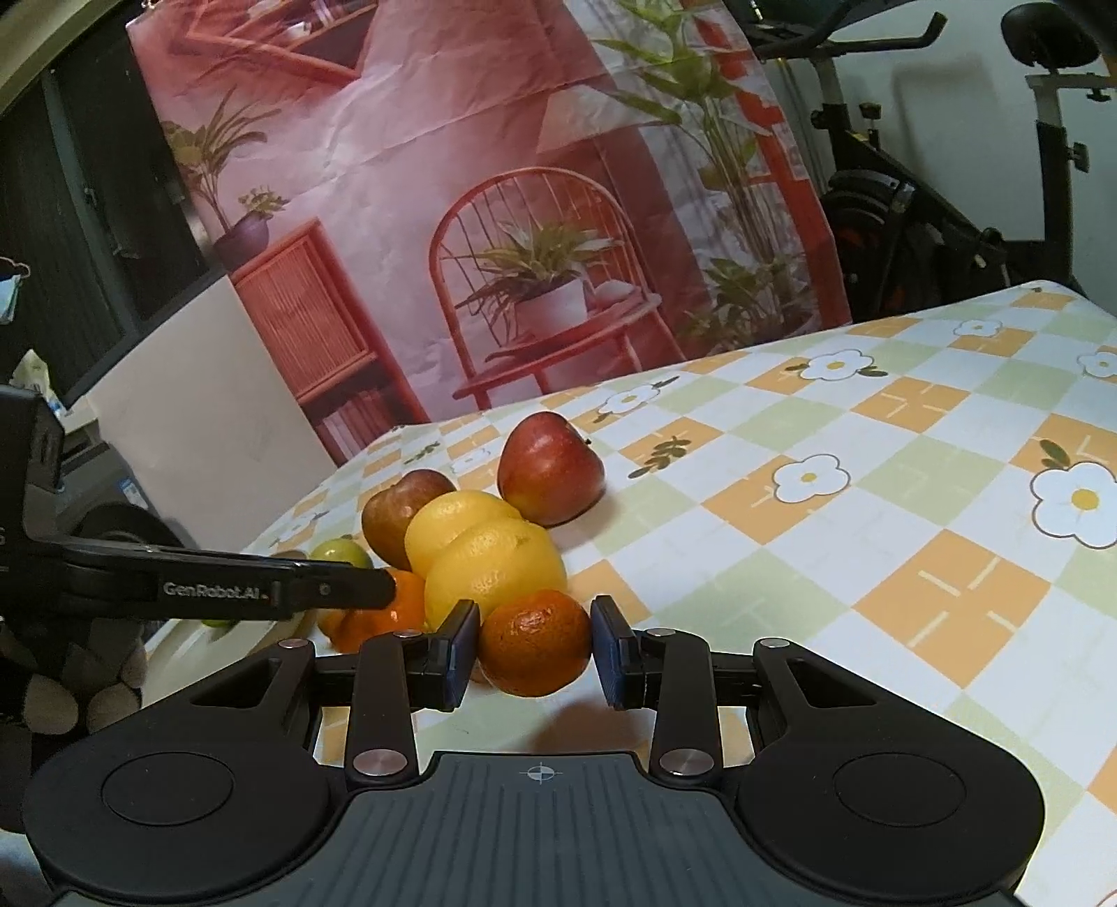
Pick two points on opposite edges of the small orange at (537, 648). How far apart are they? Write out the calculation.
Real size ≈ 2.7 cm
Edges: (517, 599), (555, 691)
Size in pixels = √((555 − 517)² + (691 − 599)²) = 100 px
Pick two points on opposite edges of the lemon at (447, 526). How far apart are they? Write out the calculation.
Real size ≈ 5.6 cm
Edges: (406, 552), (496, 496)
Size in pixels = √((496 − 406)² + (552 − 496)²) = 106 px
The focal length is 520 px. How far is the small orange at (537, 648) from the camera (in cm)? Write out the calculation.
Distance from the camera = focal length × real size ÷ size in pixels = 520 × 2.7 ÷ 100 = 14.0 cm
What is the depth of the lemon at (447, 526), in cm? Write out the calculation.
Distance from the camera = focal length × real size ÷ size in pixels = 520 × 5.6 ÷ 106 = 27.5 cm
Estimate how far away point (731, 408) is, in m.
0.336
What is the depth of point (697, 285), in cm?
100.6
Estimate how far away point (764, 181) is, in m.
0.939
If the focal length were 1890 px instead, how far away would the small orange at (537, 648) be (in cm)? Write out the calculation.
Distance from the camera = focal length × real size ÷ size in pixels = 1890 × 2.7 ÷ 100 = 51.0 cm
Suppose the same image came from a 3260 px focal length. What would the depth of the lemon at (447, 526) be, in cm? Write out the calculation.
Distance from the camera = focal length × real size ÷ size in pixels = 3260 × 5.6 ÷ 106 = 172.2 cm
